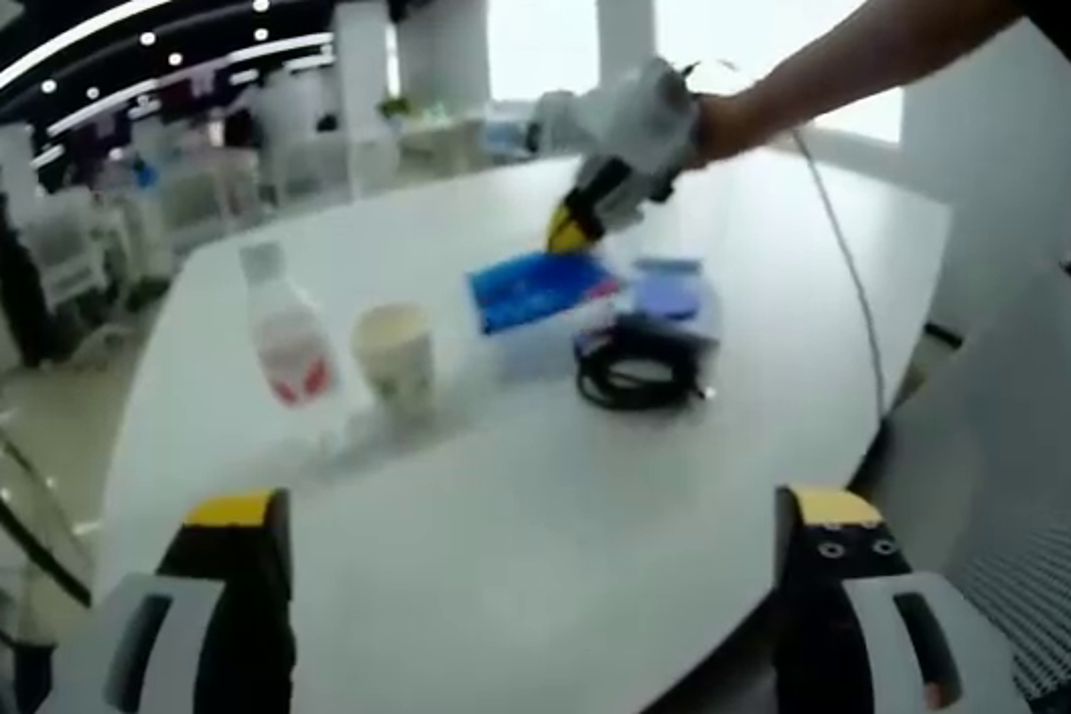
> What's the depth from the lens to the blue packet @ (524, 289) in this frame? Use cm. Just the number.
38.9
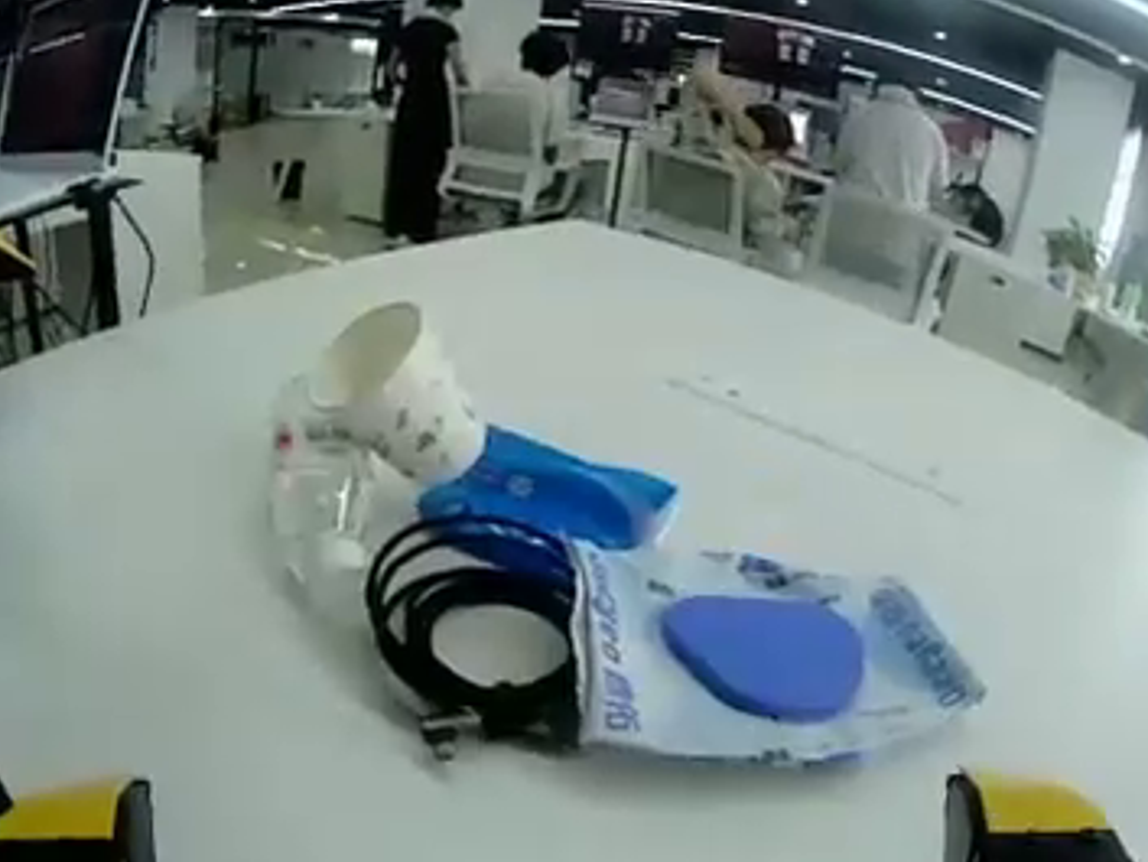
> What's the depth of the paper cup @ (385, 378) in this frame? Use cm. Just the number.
32.8
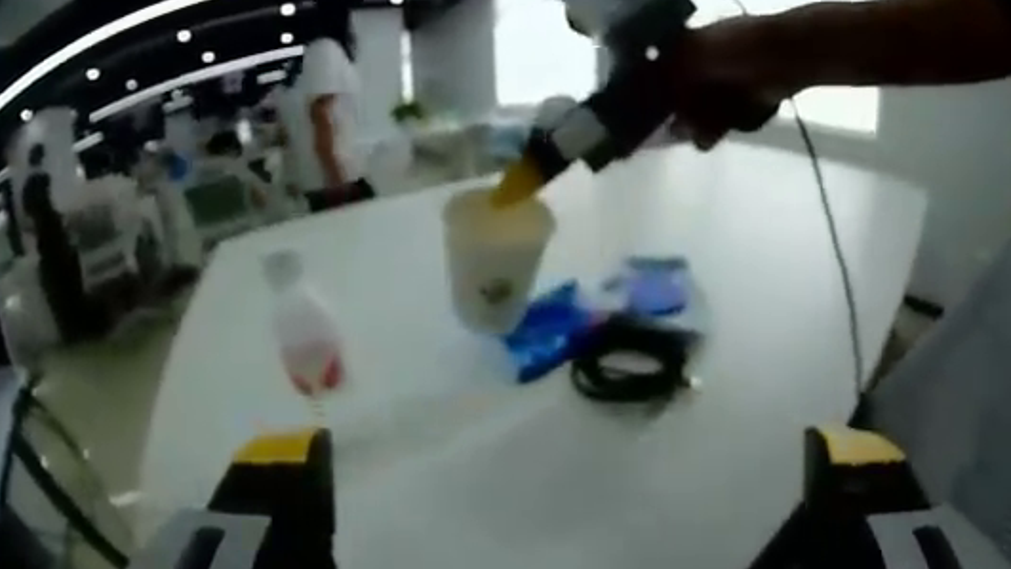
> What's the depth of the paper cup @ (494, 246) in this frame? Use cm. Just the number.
23.4
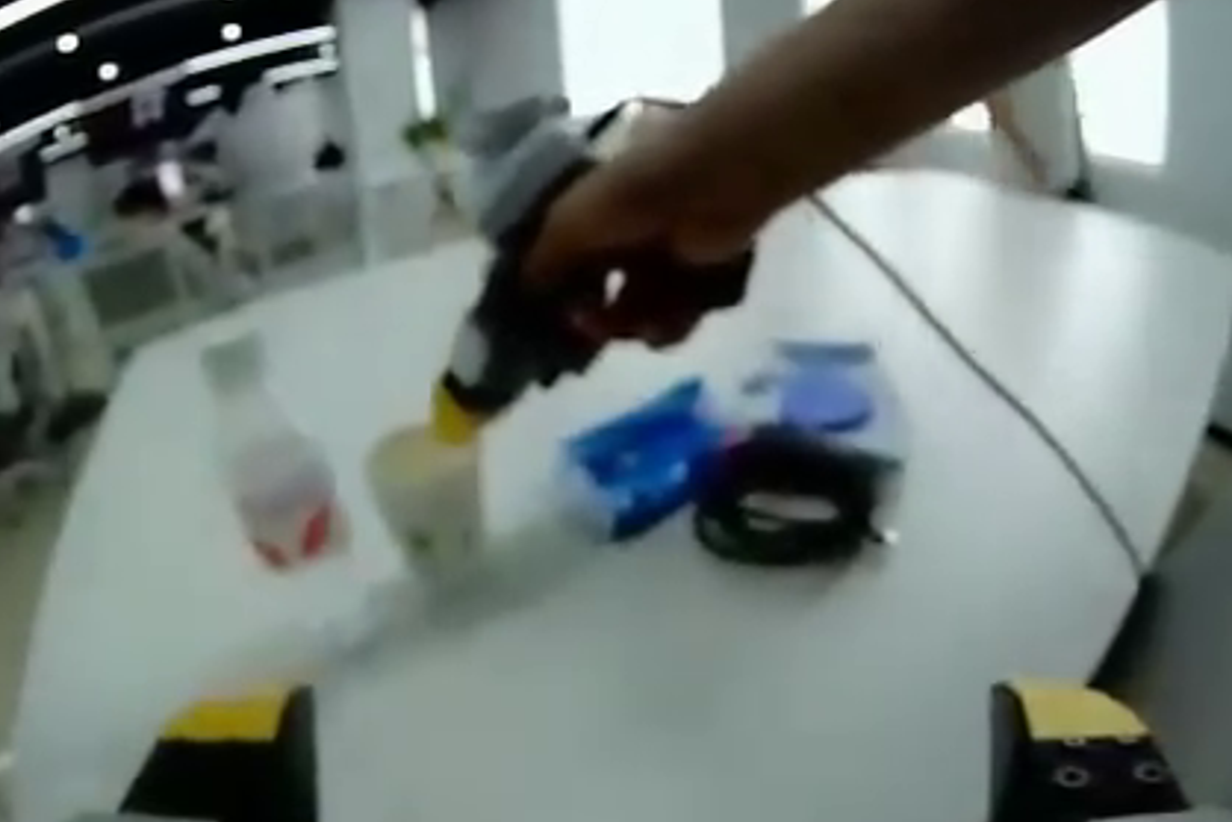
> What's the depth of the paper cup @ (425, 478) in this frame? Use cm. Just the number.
31.4
